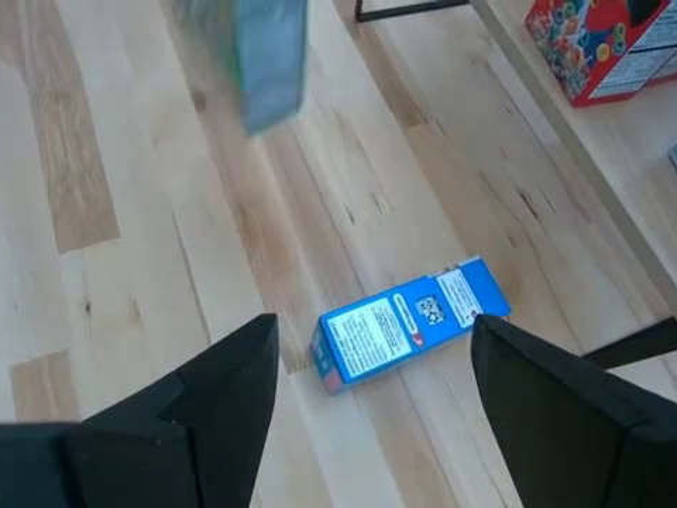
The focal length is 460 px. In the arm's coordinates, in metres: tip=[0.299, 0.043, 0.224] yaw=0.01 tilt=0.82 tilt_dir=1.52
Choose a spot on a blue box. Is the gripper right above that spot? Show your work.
Blue box: at (408, 323)
Spot straight below the gripper: (326, 431)
Gap right in the image ≈ 0.047 m
Gap up in the image ≈ 0.057 m
Image right, in the arm's axes = (cos(yaw), sin(yaw)) = (cos(0.01), sin(0.01)) = (1.000, 0.010)
Image up, in the arm's axes = (-sin(yaw), cos(yaw)) = (-0.010, 1.000)
Move = gap right · image right + gap up · image up = 0.047 · (1.000, 0.010) + 0.057 · (-0.010, 1.000) = (0.046, 0.057) m
Goal = tip + move = (0.299, 0.043) + (0.046, 0.057) = (0.345, 0.100) m
Distance to move = √(0.046² + 0.057²) = 0.073 m
Lined up (within 0.02 m)? 0.073 ≥ 0.02, so no
